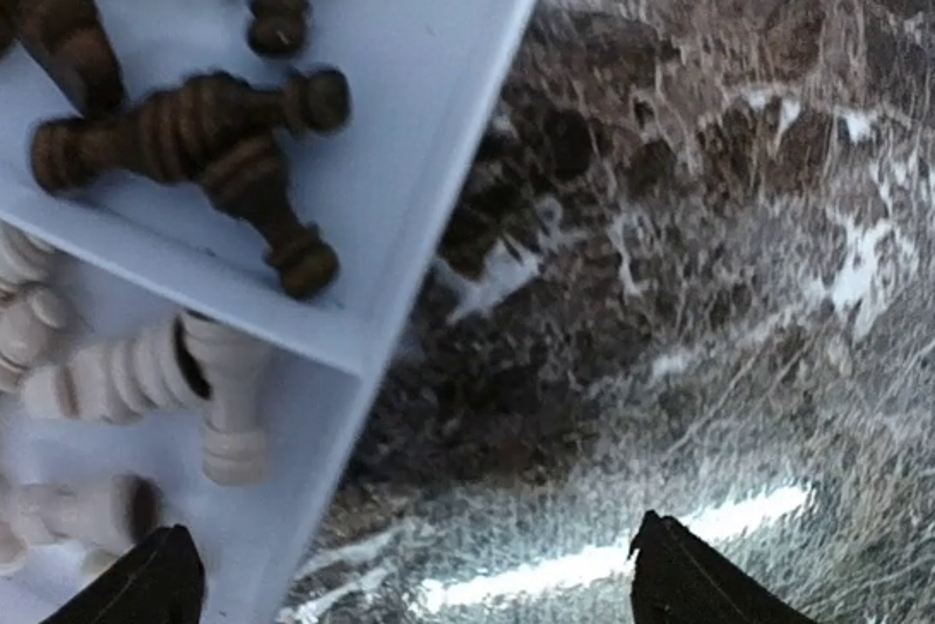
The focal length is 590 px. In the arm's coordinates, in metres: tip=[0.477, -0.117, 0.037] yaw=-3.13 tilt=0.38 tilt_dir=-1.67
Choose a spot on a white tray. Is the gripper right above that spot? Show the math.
White tray: pixel (423, 23)
Spot straight below the gripper: (412, 512)
Error right in the image: about 0.004 m
Error up in the image: about 0.095 m
Image right, in the arm's axes = (cos(yaw), sin(yaw)) = (cos(-3.13), sin(-3.13)) = (-1.000, -0.012)
Image up, in the arm's axes = (-sin(yaw), cos(yaw)) = (0.012, -1.000)
Move = error right * image right + error up * image up = 0.004 * (-1.000, -0.012) + 0.095 * (0.012, -1.000) = (-0.003, -0.095) m
Goal = tip + move = (0.477, -0.117) + (-0.003, -0.095) = (0.474, -0.212) m
Distance to move = sqrt((-0.003)^2 + (-0.095)^2) = 0.095 m
Lined up (within 0.02 m)? 0.095 >= 0.02, so no
